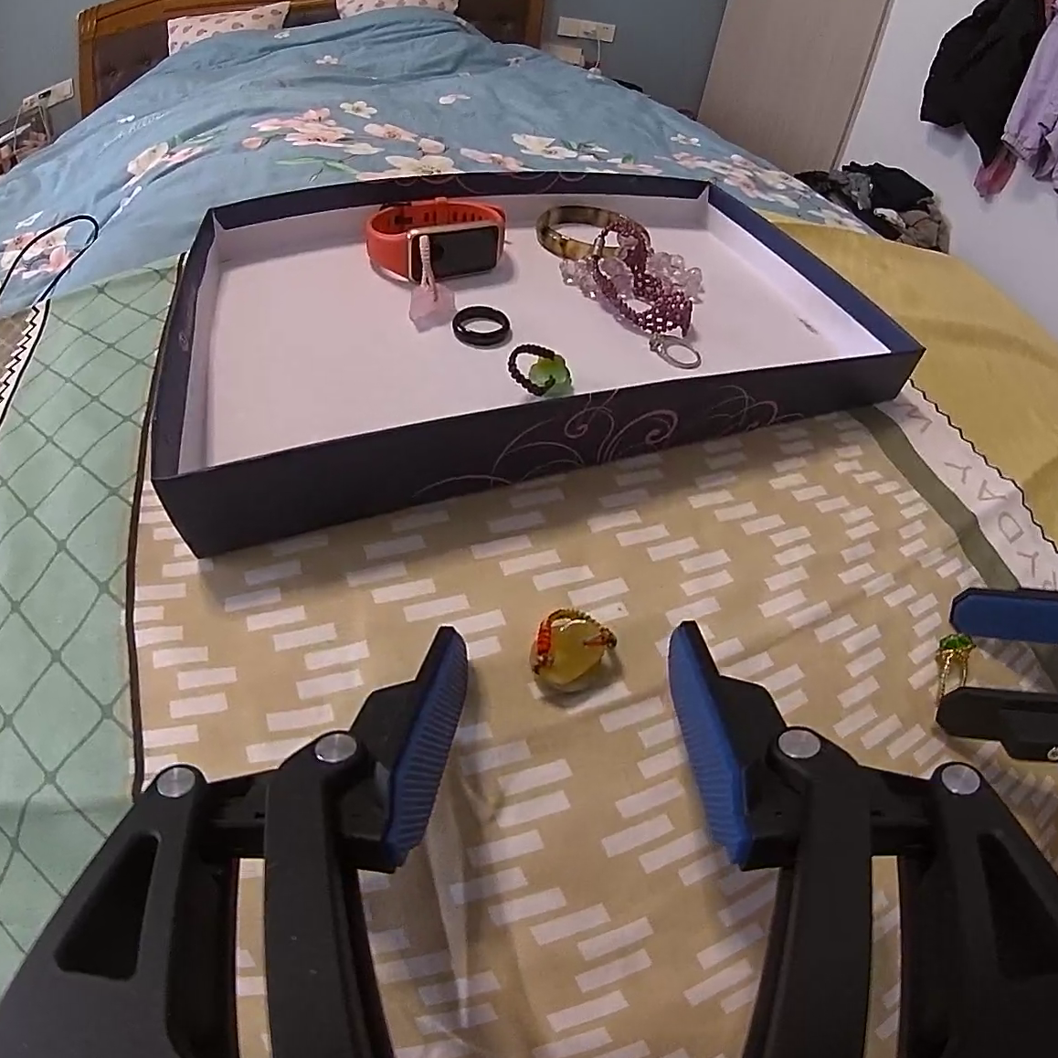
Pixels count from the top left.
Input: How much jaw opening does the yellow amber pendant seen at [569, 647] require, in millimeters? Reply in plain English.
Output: For the yellow amber pendant seen at [569, 647], the width is 16 mm.
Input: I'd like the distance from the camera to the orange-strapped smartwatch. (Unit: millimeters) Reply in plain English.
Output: From the viewpoint of this photo, the orange-strapped smartwatch is 223 mm away.
